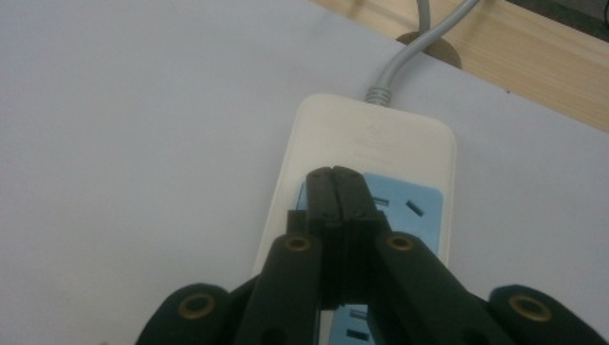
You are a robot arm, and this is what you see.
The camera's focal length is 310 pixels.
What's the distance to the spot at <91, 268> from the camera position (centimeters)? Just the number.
13.8
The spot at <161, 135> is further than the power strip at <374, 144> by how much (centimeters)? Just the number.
2.6
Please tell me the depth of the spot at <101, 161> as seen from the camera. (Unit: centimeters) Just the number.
15.5
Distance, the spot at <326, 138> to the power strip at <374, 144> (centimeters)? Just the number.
2.1
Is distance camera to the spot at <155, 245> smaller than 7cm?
Nope.
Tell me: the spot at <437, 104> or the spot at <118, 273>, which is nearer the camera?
spot at <118, 273>
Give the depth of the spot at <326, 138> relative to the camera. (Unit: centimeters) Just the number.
13.6
